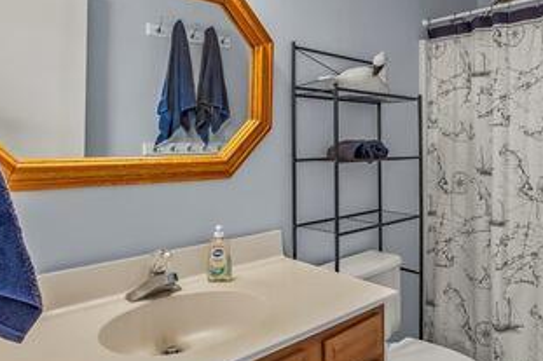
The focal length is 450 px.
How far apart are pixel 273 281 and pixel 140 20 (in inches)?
36.0

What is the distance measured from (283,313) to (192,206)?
0.50m

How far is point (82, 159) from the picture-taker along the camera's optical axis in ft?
4.29

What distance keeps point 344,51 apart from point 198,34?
2.40 feet

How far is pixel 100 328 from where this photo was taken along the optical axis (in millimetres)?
1168

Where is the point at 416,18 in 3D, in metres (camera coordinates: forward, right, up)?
(2.32, 0.77, 0.86)

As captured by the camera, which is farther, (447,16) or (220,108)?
(447,16)

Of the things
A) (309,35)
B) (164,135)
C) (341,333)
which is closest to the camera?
(341,333)

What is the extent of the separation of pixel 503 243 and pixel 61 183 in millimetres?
1888

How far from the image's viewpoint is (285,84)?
1.75m

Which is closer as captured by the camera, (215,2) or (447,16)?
(215,2)

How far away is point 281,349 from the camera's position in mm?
1095

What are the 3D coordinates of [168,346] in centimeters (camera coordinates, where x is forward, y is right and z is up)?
(135, -29, -48)

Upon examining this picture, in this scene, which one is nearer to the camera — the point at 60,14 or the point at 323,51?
the point at 60,14

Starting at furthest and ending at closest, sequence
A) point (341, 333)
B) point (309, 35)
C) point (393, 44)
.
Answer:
point (393, 44), point (309, 35), point (341, 333)

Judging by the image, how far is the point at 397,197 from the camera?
228cm

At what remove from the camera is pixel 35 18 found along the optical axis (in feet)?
4.08

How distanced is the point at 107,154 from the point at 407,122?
1569mm

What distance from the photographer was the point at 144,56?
1.42 meters

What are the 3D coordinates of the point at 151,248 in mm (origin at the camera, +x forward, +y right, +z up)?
(1444, -367, -209)

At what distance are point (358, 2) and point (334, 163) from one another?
0.76 metres

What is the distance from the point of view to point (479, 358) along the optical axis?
224cm

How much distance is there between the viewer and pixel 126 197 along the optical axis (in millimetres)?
1397
